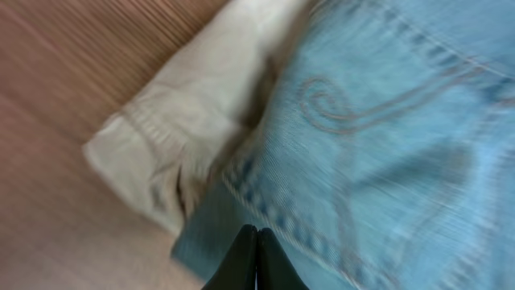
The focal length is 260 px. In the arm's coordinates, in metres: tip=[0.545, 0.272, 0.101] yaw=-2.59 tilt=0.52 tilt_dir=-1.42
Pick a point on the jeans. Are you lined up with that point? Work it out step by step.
Jeans: at (371, 169)
Spot straight below the gripper: (242, 218)
Offset right in the picture: about 0.071 m
Offset up in the picture: about 0.022 m
Picture right, in the arm's axes = (cos(yaw), sin(yaw)) = (cos(-2.59), sin(-2.59)) = (-0.852, -0.524)
Picture up, in the arm's axes = (-sin(yaw), cos(yaw)) = (0.524, -0.852)
Move = offset right * picture right + offset up * picture up = 0.071 * (-0.852, -0.524) + 0.022 * (0.524, -0.852) = (-0.049, -0.056) m
Goal = tip + move = (0.545, 0.272) + (-0.049, -0.056) = (0.496, 0.216) m
Distance to move = sqrt((-0.049)^2 + (-0.056)^2) = 0.074 m
Lined up (within 0.02 m)? 0.074 >= 0.02, so no
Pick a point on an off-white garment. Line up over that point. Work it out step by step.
Off-white garment: at (163, 144)
Spot straight below the gripper: (242, 218)
Offset right in the picture: about -0.037 m
Offset up in the picture: about 0.035 m
Picture right, in the arm's axes = (cos(yaw), sin(yaw)) = (cos(-2.59), sin(-2.59)) = (-0.852, -0.524)
Picture up, in the arm's axes = (-sin(yaw), cos(yaw)) = (0.524, -0.852)
Move = offset right * picture right + offset up * picture up = -0.037 * (-0.852, -0.524) + 0.035 * (0.524, -0.852) = (0.050, -0.010) m
Goal = tip + move = (0.545, 0.272) + (0.050, -0.010) = (0.595, 0.262) m
Distance to move = sqrt(0.050^2 + (-0.010)^2) = 0.051 m
Lined up already (within 0.02 m)? 0.051 >= 0.02, so no
